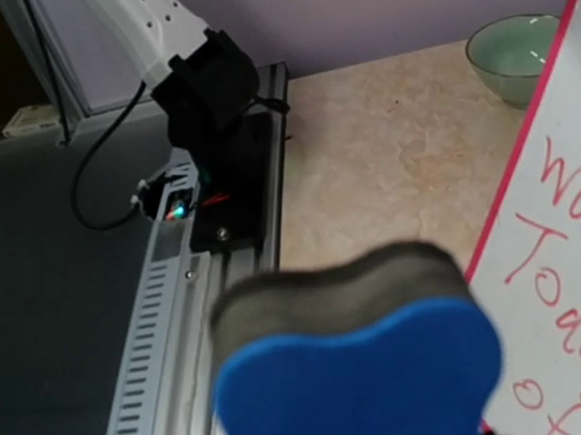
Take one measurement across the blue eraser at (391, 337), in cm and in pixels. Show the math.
Actual size ≈ 3.7 cm
Edge pixels: (211, 337), (497, 337)
Size in the image = 497 − 211 = 286 px
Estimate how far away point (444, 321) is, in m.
0.075
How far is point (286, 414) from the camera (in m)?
0.072
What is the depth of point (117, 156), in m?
0.714
